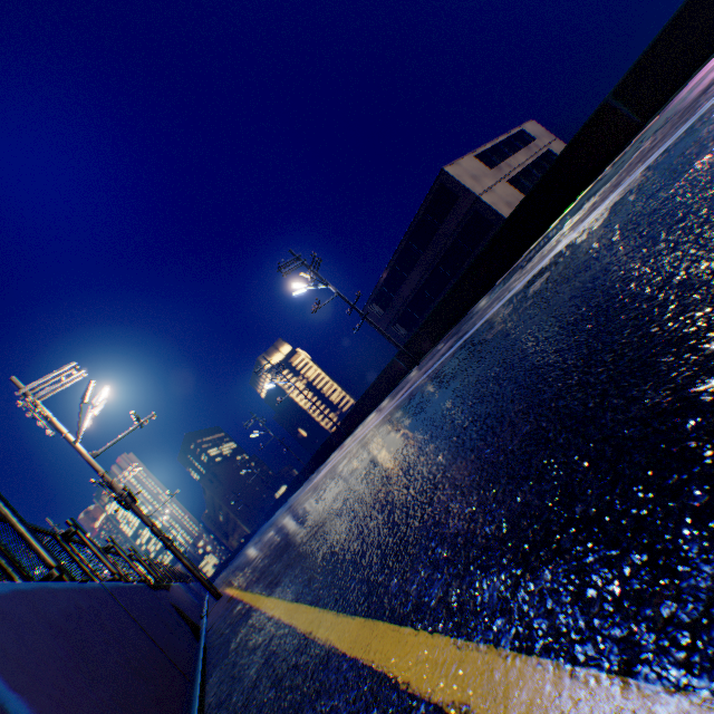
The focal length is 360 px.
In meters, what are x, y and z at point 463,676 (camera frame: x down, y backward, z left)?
(0.72, -0.80, -0.24)

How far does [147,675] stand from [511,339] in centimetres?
383

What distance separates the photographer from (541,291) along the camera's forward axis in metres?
3.80

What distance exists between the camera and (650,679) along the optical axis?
1.69 ft

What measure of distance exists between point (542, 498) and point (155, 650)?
3.90 meters

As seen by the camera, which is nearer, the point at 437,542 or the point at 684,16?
the point at 437,542

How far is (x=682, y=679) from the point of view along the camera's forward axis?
0.48 m

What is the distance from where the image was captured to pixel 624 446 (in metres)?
0.93

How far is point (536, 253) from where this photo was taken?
27.9ft

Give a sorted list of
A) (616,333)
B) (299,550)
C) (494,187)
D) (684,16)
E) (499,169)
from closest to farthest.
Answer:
1. (616,333)
2. (299,550)
3. (684,16)
4. (494,187)
5. (499,169)

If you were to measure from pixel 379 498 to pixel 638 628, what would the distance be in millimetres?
2398

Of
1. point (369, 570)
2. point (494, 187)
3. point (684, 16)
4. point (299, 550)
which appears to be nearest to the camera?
point (369, 570)

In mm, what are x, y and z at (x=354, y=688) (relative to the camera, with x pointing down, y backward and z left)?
(1050, -1129, 9)

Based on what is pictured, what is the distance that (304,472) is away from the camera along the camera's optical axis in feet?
137

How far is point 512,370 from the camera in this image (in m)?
2.39

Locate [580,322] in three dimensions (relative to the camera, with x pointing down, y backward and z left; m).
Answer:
(-0.19, -1.96, -1.23)

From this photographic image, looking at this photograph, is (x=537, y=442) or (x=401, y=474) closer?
(x=537, y=442)

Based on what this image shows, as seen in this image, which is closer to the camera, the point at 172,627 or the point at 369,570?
the point at 369,570

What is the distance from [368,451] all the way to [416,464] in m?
3.93

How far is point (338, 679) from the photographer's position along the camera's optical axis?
49.3 inches

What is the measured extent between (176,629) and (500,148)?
3735 cm

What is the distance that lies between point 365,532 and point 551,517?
5.68ft

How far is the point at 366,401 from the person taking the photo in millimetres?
25312
